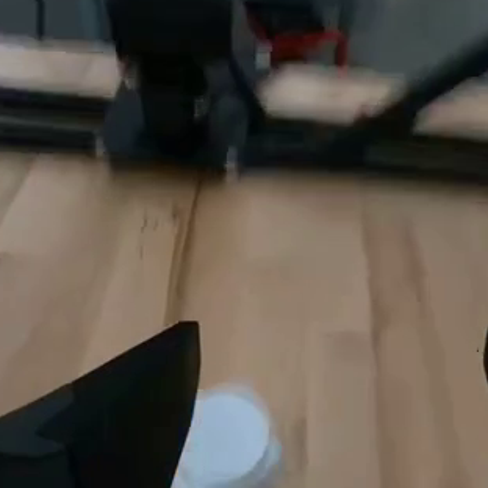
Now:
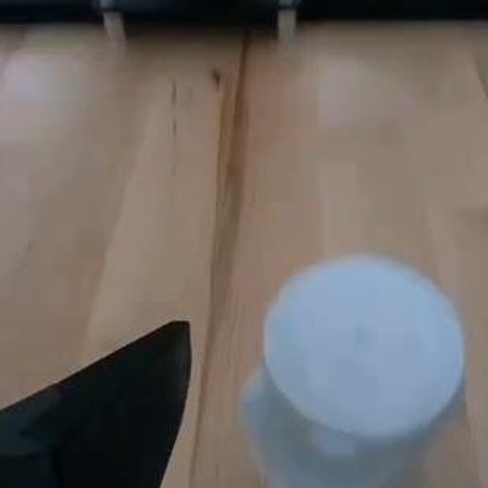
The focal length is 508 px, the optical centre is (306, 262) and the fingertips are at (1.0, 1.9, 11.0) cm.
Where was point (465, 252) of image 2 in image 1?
[325, 368]
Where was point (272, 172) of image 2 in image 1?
[206, 295]
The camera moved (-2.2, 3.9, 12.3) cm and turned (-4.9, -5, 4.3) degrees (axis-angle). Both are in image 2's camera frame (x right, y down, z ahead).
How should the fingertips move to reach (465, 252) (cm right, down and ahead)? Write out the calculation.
Same point in image 1: (325, 368)
Lens distortion: small
Corrected for the turn = (325, 368) rotated by (4.9, 5, -4.3) degrees = (375, 321)
Disparity in x = 375 - 465 = -90 px
Pixels from centre = 375 - 306 = 69 px
Depth = (focal length * move right - pixels from centre * move ahead) / disparity = (508 * (-2.2) - 69 * 12.3) / (-90) = (-1117.6 - 848.7) / (-90) = -1966.3 / (-90) = 21.8 cm
Right of the camera = (x - centre x) * depth / focal length = (465 - 306) * 21.8 / 508 = 6.8 cm
Down from the camera = (y - centre y) * depth / focal length = (252 - 262) * 21.8 / 508 = -0.4 cm
From the fingertips = (right, down, depth) - fingertips = (6.8, -0.4, 21.8) - (1.0, 1.9, 11.0) = (5.8, -2.3, 10.8) cm
If I closed now, would that point be between the fingertips? no
